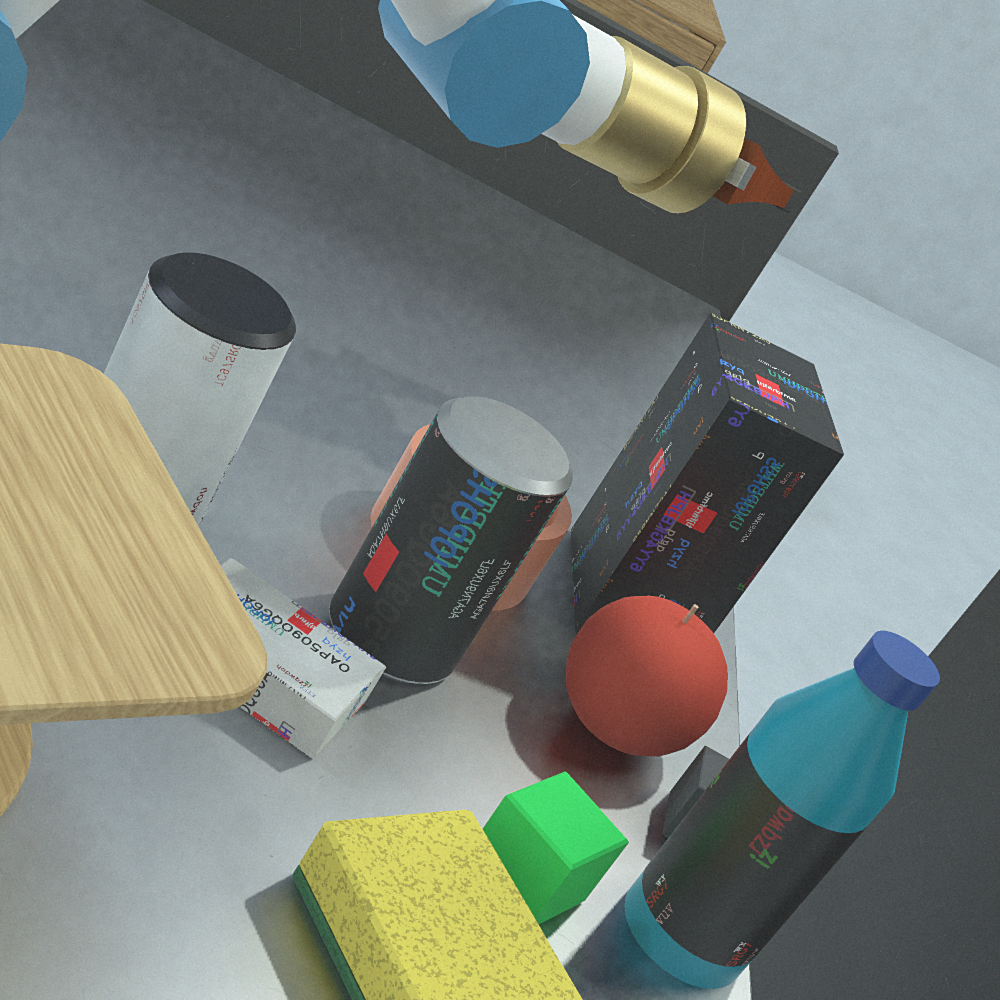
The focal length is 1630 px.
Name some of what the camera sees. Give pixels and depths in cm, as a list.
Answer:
- bottle (779, 816): 63.1 cm

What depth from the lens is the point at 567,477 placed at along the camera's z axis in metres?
0.71

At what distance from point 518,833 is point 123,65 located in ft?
2.36

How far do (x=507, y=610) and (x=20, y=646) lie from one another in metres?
0.37

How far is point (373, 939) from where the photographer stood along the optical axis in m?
0.57

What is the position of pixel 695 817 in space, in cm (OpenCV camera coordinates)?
(8.0, 12.9, 66.5)

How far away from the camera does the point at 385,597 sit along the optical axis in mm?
718

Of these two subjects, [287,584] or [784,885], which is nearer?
[784,885]

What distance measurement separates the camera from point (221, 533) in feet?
2.51

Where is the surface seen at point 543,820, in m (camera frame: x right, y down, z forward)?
(0.017, 0.127, 0.647)

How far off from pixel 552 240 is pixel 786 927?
0.68 m

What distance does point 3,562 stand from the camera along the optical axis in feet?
1.69

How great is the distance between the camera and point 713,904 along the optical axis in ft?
2.15

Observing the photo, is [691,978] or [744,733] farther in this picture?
[744,733]

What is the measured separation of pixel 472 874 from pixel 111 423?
21.6cm

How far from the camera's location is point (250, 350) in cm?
67.0

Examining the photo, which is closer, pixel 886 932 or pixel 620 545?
pixel 620 545

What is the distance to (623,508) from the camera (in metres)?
0.86
